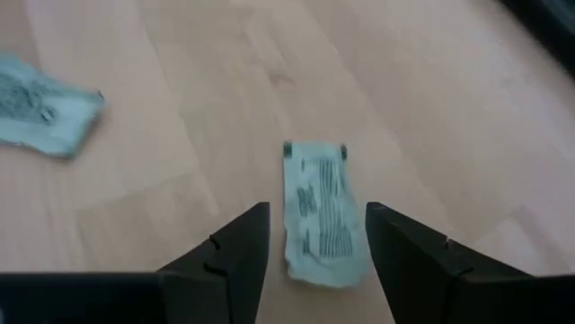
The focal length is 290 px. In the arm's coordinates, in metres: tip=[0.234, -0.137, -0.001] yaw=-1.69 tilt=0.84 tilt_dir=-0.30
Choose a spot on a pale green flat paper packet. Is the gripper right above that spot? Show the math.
Pale green flat paper packet: at (324, 214)
Going straight down, the gripper lands at: (310, 221)
Error right in the picture ≈ 0.007 m
Error up in the picture ≈ 0.003 m
Picture right, in the arm's axes = (cos(yaw), sin(yaw)) = (cos(-1.69), sin(-1.69)) = (-0.119, -0.993)
Picture up, in the arm's axes = (-sin(yaw), cos(yaw)) = (0.993, -0.119)
Move = error right × picture right + error up × picture up = 0.007 × (-0.119, -0.993) + 0.003 × (0.993, -0.119) = (0.002, -0.007) m
Target = tip + move = (0.234, -0.137) + (0.002, -0.007) = (0.236, -0.144) m
Length of the move = √(0.002² + (-0.007)²) = 0.007 m
Lined up (within 0.02 m)? 0.007 < 0.02, so yes
